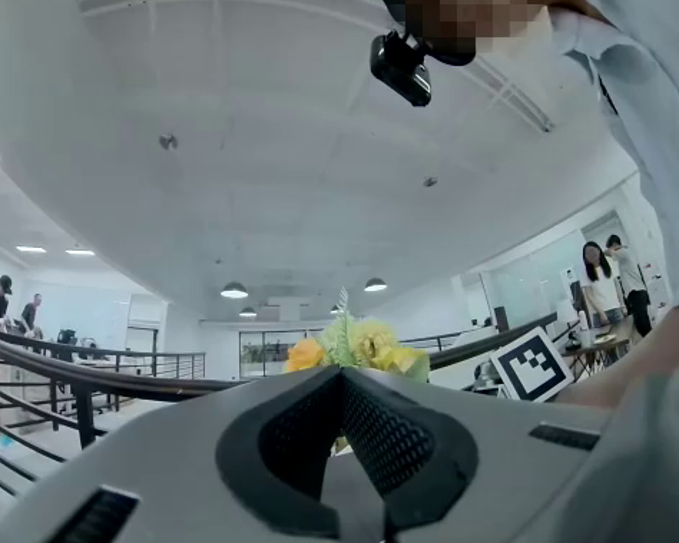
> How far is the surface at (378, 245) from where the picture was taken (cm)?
The depth is 523.6 centimetres.
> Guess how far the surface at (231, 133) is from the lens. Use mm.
It's about 2205 millimetres away.
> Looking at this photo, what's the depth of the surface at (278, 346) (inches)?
Close to 252.6 inches.
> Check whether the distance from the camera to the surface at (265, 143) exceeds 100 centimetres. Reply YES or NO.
YES
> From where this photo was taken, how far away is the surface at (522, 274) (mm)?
Its depth is about 4268 millimetres.
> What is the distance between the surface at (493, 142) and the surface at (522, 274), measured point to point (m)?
Close to 3.385 metres.
